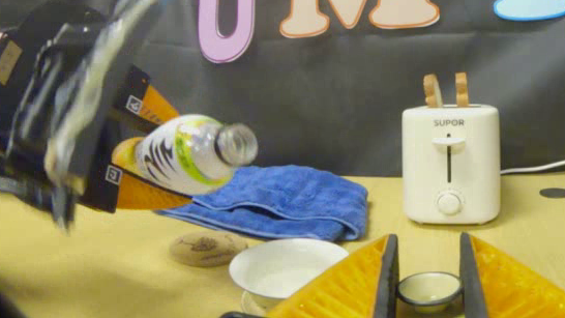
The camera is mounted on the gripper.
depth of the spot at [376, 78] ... 680 mm
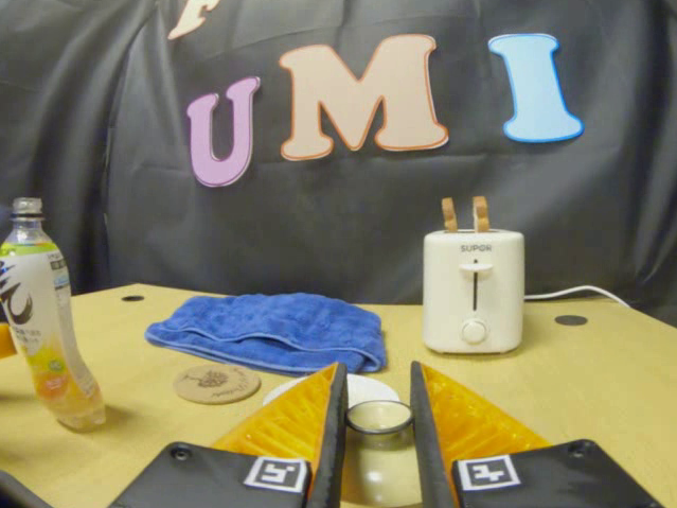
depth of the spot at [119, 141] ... 896 mm
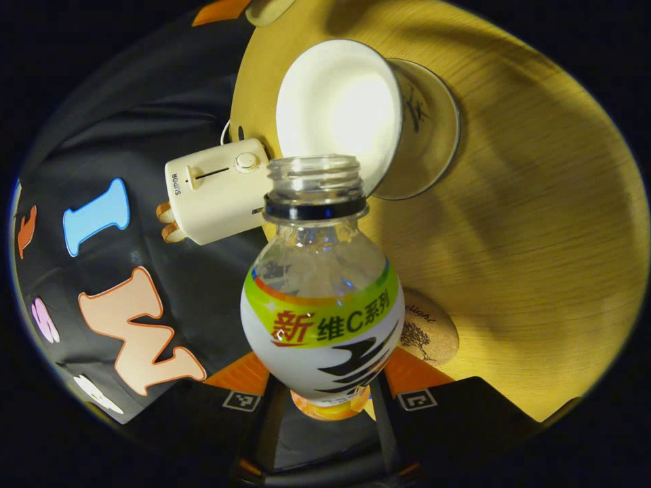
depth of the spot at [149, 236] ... 433 mm
